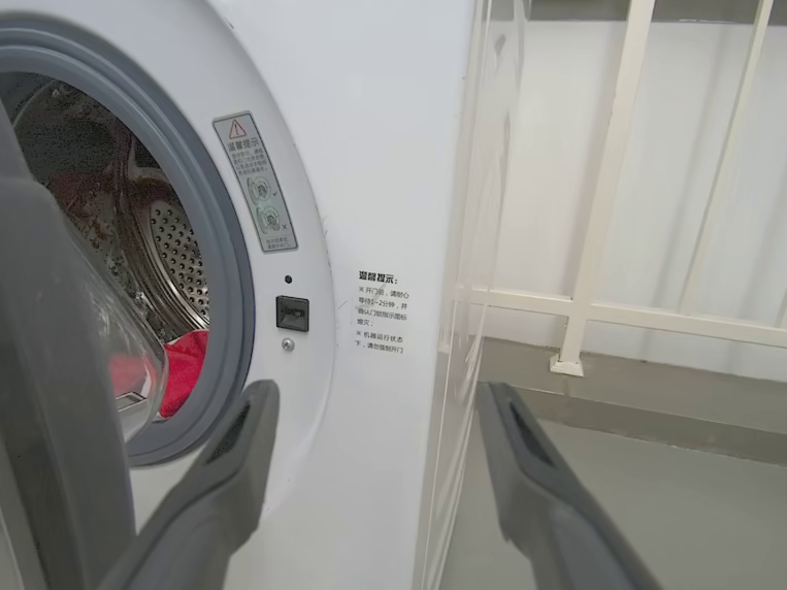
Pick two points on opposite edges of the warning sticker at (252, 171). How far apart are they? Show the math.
Physical size ≈ 8.1 cm
Endpoints: (231, 116), (283, 250)
Size in the image = √((283 - 231)² + (250 - 116)²) = 144 px
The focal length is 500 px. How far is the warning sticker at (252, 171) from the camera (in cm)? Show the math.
Depth = focal length · physical size / size in the image = 500 · 8.1 / 144 = 28.1 cm
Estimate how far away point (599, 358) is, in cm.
127.5
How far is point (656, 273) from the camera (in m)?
1.139
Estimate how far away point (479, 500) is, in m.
0.854
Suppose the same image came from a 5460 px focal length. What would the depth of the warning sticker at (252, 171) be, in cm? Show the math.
Depth = focal length · physical size / size in the image = 5460 · 8.1 / 144 = 307.1 cm
